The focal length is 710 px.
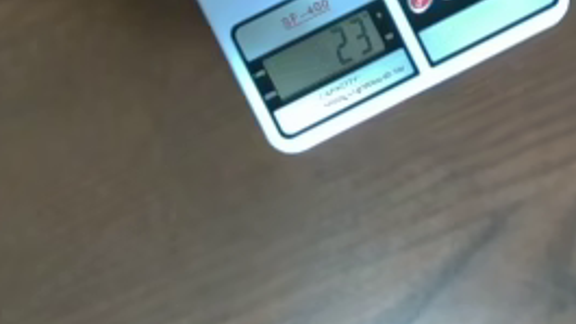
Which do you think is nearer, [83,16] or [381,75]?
[381,75]

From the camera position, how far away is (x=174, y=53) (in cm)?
33.0

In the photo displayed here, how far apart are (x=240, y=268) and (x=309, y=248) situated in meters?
0.03

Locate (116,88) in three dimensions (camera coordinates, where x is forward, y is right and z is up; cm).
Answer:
(33.0, -7.9, 3.4)

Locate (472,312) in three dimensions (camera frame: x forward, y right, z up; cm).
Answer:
(31.8, 8.4, -6.8)

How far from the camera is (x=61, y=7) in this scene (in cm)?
33.3

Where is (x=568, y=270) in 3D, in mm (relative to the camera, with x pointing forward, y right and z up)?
(318, 128, -50)

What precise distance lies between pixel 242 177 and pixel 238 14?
0.07m

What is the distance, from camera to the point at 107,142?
32.8 centimetres

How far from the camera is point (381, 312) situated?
0.32 metres

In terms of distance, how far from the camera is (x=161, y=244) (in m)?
0.33

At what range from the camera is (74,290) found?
325 mm

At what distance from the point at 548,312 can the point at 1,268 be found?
24.9cm

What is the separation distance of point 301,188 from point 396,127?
0.05m

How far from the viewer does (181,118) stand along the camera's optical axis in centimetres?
32.8

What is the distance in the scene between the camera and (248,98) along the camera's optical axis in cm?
31.0

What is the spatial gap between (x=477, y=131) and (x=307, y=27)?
9.2cm

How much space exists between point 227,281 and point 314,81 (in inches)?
3.86

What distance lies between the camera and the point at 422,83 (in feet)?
1.02
